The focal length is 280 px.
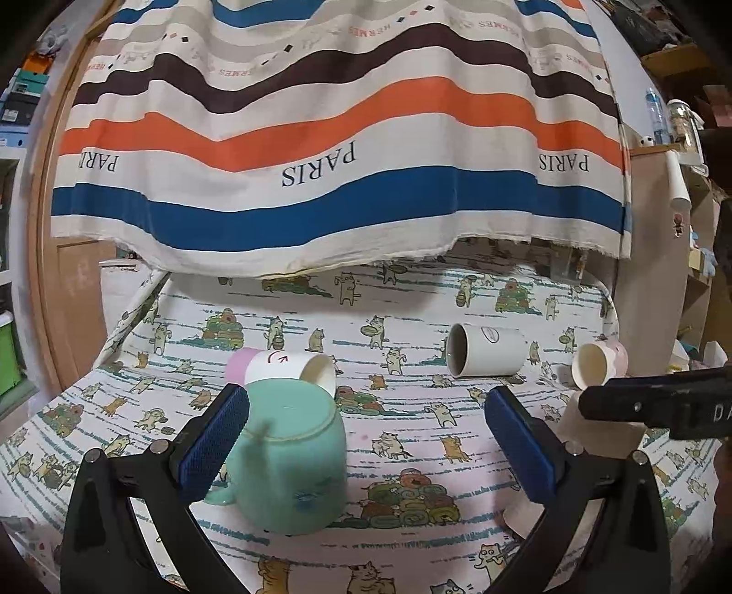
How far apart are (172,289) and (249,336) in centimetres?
15.6

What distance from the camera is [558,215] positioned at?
0.434 m

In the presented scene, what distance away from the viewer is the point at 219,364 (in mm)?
392

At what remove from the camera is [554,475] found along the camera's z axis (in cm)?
5.4

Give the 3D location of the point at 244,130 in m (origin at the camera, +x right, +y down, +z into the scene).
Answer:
(-0.189, -0.275, 0.350)

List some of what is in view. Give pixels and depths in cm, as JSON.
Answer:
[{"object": "white mug", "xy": [485, 350], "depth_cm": 36.8}, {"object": "cat-print cloth", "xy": [412, 434], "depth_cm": 26.8}, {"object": "striped cloth printed PARIS", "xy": [320, 137], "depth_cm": 35.9}, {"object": "mint green mug", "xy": [293, 457], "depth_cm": 13.1}, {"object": "pink-and-white cup", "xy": [293, 366], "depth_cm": 24.8}, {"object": "pink cup", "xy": [595, 363], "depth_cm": 33.6}]

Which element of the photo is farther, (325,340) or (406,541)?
(325,340)

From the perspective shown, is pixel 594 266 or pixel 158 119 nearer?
pixel 158 119

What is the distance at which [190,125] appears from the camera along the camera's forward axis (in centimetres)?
31.5

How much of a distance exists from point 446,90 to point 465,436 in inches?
17.22

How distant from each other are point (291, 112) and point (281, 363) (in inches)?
14.11

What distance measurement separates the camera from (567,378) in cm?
41.3

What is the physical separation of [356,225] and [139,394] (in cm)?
35.1

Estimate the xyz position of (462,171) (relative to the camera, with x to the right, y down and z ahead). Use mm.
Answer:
(147, -202, 371)

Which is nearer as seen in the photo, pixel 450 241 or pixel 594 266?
pixel 450 241

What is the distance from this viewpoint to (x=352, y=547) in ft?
0.449

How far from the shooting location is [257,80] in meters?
0.349

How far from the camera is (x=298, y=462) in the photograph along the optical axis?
5.21 inches
